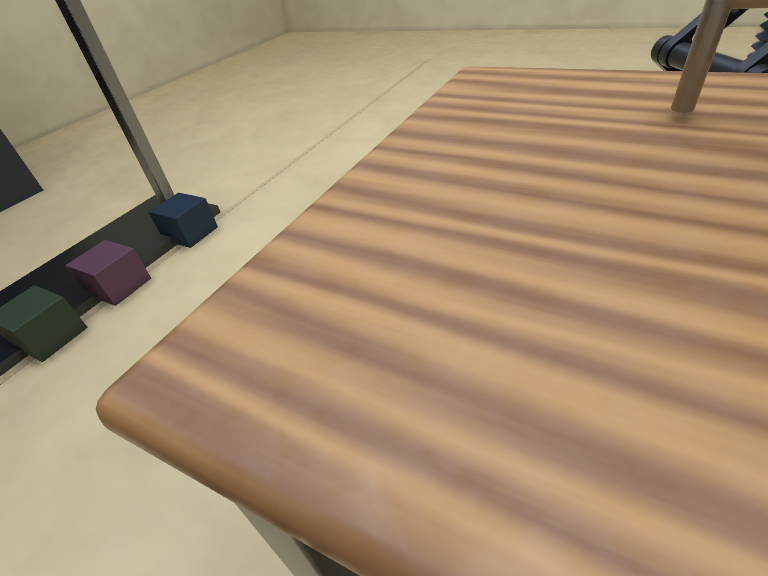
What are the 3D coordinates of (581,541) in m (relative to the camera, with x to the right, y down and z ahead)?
(0.082, 0.106, 0.179)

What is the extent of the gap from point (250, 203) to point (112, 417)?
81.49 inches

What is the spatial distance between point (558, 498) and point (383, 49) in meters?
4.763

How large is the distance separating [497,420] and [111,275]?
1800mm

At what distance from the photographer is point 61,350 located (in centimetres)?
153.4

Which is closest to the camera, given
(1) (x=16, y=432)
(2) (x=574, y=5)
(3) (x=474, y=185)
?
(3) (x=474, y=185)

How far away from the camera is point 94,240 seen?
6.587 feet

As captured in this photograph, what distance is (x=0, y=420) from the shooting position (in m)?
1.330

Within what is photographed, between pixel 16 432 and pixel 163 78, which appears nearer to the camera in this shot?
pixel 16 432

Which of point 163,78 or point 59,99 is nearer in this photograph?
point 59,99

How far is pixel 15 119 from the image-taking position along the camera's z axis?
3.197 metres

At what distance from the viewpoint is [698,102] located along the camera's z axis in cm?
49.2

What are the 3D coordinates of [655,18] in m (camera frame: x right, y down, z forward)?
(2.376, -2.358, 3.759)

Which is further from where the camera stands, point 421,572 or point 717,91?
point 717,91

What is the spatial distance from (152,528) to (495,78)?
1.214 m

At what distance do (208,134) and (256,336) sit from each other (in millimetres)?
3152

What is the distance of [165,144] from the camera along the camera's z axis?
9.690 feet

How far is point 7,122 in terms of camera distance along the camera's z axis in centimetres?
315.9

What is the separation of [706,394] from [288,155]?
2627 mm

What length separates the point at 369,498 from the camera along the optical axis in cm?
20.1

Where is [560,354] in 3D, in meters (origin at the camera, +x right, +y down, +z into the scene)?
(0.103, 0.039, 0.251)

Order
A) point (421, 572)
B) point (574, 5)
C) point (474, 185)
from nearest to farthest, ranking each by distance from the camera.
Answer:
1. point (421, 572)
2. point (474, 185)
3. point (574, 5)

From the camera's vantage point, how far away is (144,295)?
67.74 inches
